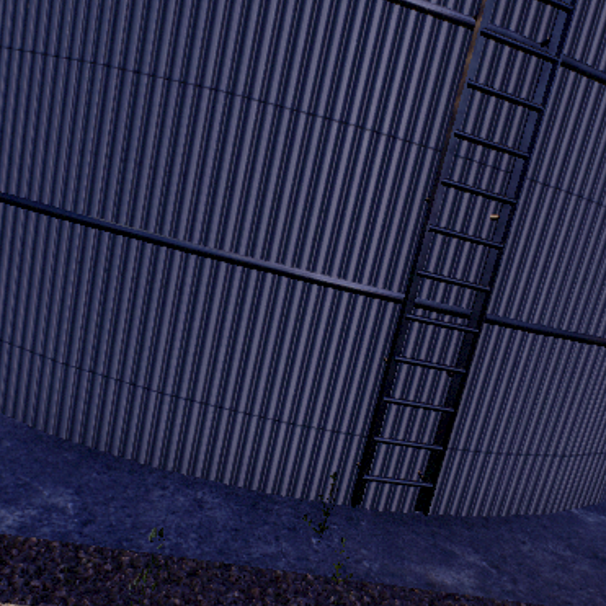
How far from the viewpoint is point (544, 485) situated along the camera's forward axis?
7321 millimetres

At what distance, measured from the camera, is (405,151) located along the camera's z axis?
602 cm

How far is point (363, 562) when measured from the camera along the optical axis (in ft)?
17.8

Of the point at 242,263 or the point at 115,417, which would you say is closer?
the point at 242,263

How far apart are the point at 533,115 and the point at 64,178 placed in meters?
5.51

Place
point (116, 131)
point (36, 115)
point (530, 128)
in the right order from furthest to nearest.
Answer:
point (36, 115)
point (116, 131)
point (530, 128)

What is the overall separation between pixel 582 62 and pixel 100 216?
5966mm

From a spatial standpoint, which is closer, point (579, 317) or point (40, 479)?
point (40, 479)

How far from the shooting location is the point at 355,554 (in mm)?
5551

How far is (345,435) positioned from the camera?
647 centimetres

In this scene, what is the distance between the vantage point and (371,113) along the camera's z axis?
5.96 metres

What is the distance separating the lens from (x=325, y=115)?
19.7 feet

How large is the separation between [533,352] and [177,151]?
507cm

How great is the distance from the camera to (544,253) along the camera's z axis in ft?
21.1

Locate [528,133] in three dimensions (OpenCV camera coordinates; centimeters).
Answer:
(255, -189, 579)

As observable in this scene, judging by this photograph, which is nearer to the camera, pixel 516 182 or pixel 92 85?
pixel 516 182

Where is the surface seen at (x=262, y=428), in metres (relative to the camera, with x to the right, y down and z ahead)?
(-0.48, 1.58, 6.47)

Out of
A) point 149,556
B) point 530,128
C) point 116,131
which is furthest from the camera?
point 116,131

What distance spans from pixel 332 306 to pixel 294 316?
0.46m

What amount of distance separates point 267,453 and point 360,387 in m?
1.43

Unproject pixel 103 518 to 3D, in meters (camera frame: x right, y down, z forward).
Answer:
(-2.01, 2.23, 5.44)

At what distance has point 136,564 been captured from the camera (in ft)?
15.4

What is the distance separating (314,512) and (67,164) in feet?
16.8
